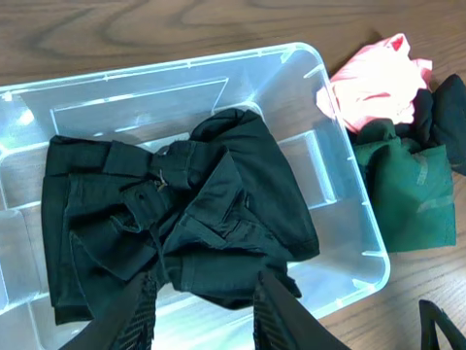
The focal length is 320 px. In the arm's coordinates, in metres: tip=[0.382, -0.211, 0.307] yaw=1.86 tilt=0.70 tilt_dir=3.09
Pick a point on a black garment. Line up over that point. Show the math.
Black garment: at (191, 213)
Going straight down, the gripper lands at: (130, 253)
Offset right in the image ≈ 0.059 m
Offset up in the image ≈ 0.041 m
Image right, in the arm's axes = (cos(yaw), sin(yaw)) = (cos(1.86), sin(1.86)) = (-0.285, 0.958)
Image up, in the arm's axes = (-sin(yaw), cos(yaw)) = (-0.958, -0.285)
Move = offset right × image right + offset up × image up = 0.059 × (-0.285, 0.958) + 0.041 × (-0.958, -0.285) = (-0.056, 0.045) m
Goal = tip + move = (0.382, -0.211) + (-0.056, 0.045) = (0.326, -0.166) m
Distance to move = √((-0.056)² + 0.045²) = 0.072 m
Already lined up (within 0.02 m)? 0.072 ≥ 0.02, so no
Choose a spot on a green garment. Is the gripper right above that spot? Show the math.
Green garment: at (405, 171)
Going straight down, the gripper lands at: (130, 253)
Offset right in the image ≈ 0.347 m
Offset up in the image ≈ 0.104 m
Image right, in the arm's axes = (cos(yaw), sin(yaw)) = (cos(1.86), sin(1.86)) = (-0.285, 0.958)
Image up, in the arm's axes = (-sin(yaw), cos(yaw)) = (-0.958, -0.285)
Move = offset right × image right + offset up × image up = 0.347 × (-0.285, 0.958) + 0.104 × (-0.958, -0.285) = (-0.199, 0.303) m
Goal = tip + move = (0.382, -0.211) + (-0.199, 0.303) = (0.183, 0.092) m
Distance to move = √((-0.199)² + 0.303²) = 0.363 m
Lined up (within 0.02 m)? 0.363 ≥ 0.02, so no
